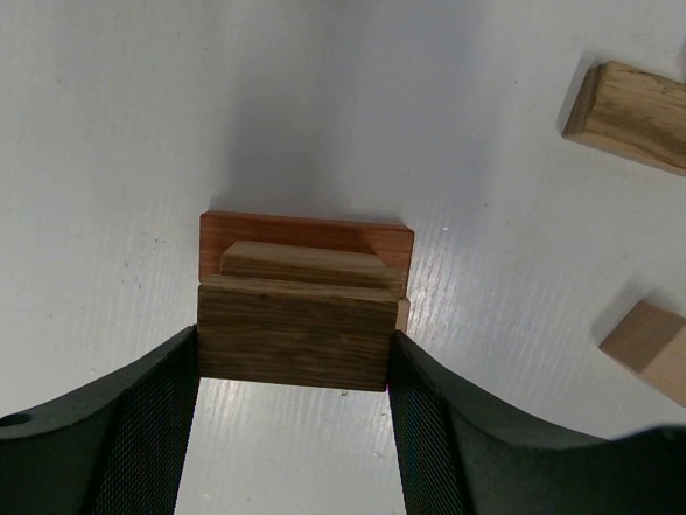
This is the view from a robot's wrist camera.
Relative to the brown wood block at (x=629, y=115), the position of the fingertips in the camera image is lower.
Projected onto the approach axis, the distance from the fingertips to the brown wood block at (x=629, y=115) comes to 8.5 centimeters.
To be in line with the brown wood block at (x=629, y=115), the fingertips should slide 13.0 centimeters to the right.
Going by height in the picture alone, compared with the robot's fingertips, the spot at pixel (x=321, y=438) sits lower.
